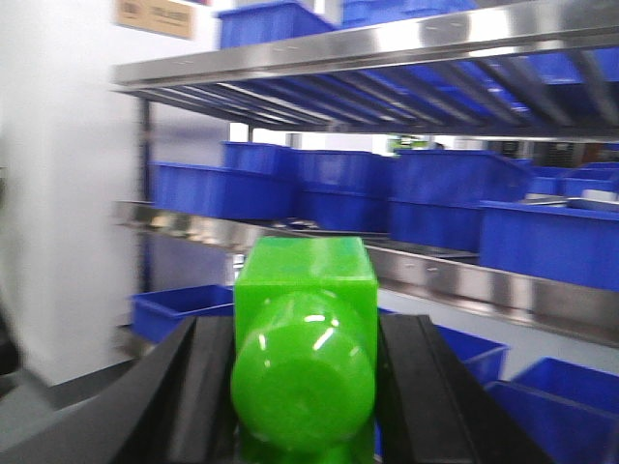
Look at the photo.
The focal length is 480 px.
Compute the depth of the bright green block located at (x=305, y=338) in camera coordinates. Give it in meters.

0.089 meters

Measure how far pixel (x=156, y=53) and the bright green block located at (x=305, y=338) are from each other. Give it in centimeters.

221.6 centimeters

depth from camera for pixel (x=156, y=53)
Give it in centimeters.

209.6 centimeters

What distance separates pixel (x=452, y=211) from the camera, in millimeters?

1530 millimeters

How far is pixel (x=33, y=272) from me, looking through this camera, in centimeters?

203.6 centimeters

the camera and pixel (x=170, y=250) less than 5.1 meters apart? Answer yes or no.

Yes

